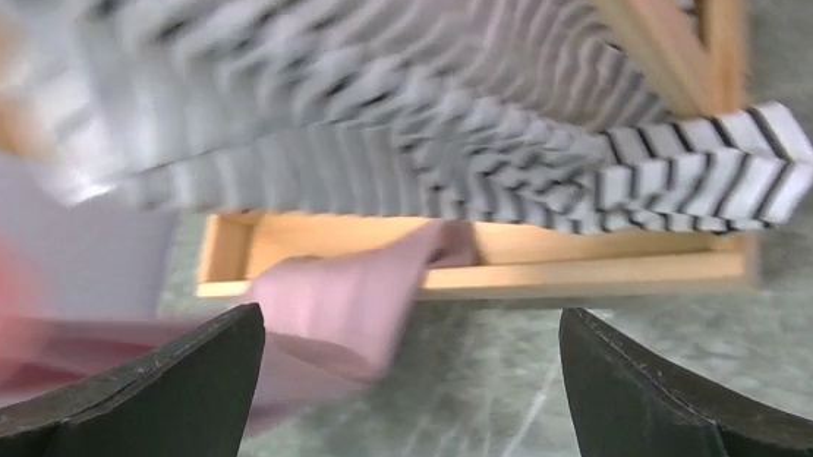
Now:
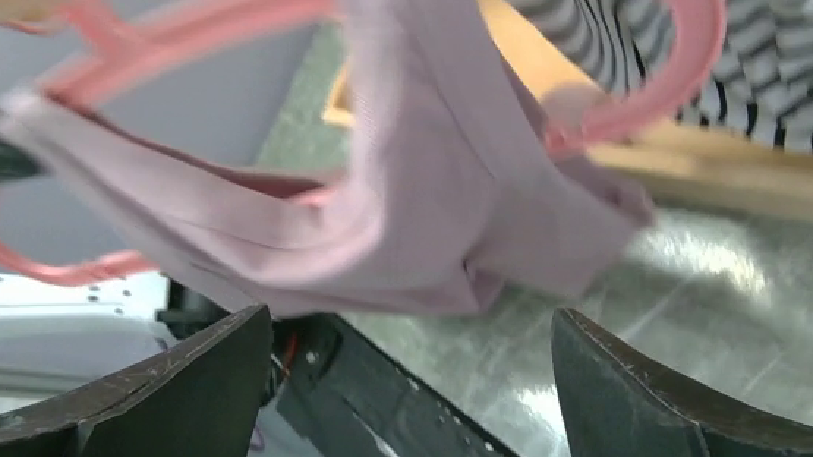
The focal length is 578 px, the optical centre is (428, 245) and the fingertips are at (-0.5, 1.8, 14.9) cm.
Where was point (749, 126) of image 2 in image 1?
[548, 222]
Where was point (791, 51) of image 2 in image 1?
[556, 162]
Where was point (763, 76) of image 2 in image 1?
[541, 182]
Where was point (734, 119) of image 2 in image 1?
[534, 219]
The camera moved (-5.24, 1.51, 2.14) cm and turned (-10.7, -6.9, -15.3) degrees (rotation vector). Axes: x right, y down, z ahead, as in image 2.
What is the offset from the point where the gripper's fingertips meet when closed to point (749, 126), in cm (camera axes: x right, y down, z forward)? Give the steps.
In image 1: (548, 222)
Lens distortion: small
Without the rotation = (548, 222) rotated by (10.7, 6.9, 15.3) degrees = (642, 155)
Parallax in x = 642 - 749 = -107 px
Pixels from centre = 642 - 428 = 214 px
Depth = (focal length * move right - pixels from centre * move ahead) / parallax = (578 * (-5.24) - 214 * 2.14) / (-107) = (-3028.72 - 457.96) / (-107) = -3486.68 / (-107) = 32.6 cm
Right of the camera ~ 18.3 cm
Down from the camera ~ -6.8 cm
From the fingertips = (right, down, depth) - fingertips = (18.3, -6.8, 32.6) - (-0.5, 1.8, 14.9) = (18.8, -8.6, 17.7) cm
Between the fingers? no
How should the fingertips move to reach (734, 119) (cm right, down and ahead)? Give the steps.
In image 1: (534, 219)
Lens distortion: small
Without the rotation = (534, 219) rotated by (10.7, 6.9, 15.3) degrees = (629, 148)
Parallax in x = 629 - 734 = -105 px
Pixels from centre = 629 - 428 = 201 px
Depth = (focal length * move right - pixels from centre * move ahead) / parallax = (578 * (-5.24) - 201 * 2.14) / (-105) = (-3028.72 - 430.14) / (-105) = -3458.86 / (-105) = 32.9 cm
Right of the camera ~ 17.6 cm
Down from the camera ~ -7.3 cm
From the fingertips = (right, down, depth) - fingertips = (17.6, -7.3, 32.9) - (-0.5, 1.8, 14.9) = (18.1, -9.1, 18.0) cm
Between the fingers? no
